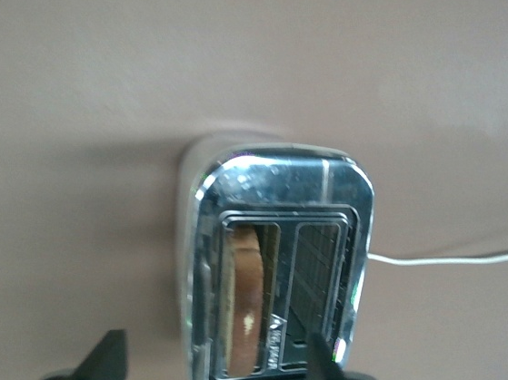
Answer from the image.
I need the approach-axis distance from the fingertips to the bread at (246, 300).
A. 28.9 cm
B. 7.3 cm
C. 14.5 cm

B

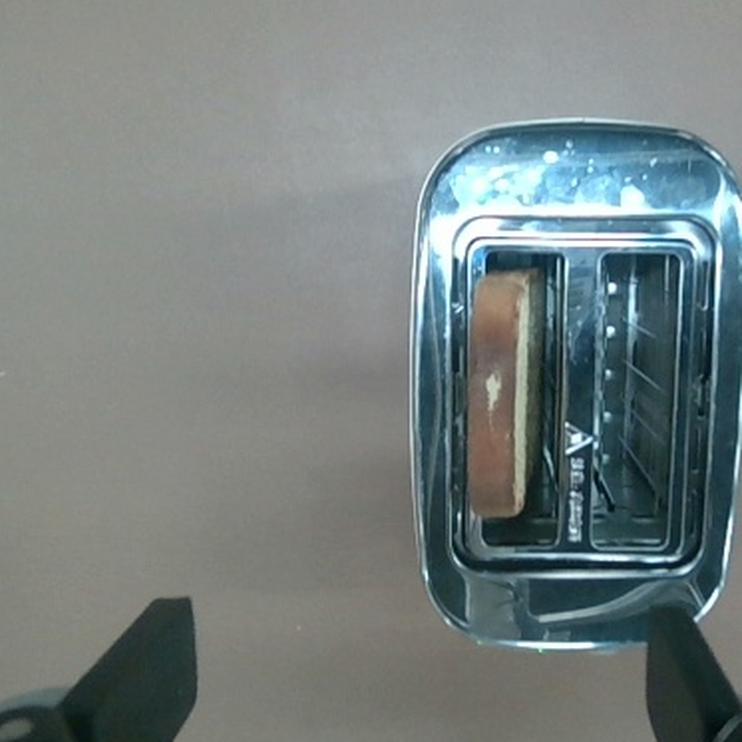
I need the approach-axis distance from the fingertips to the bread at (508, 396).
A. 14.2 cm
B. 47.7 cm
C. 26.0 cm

A

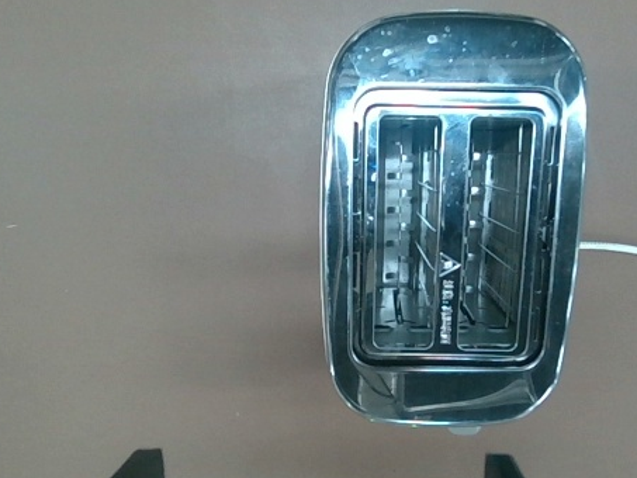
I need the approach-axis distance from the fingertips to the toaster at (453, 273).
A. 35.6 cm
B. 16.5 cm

B

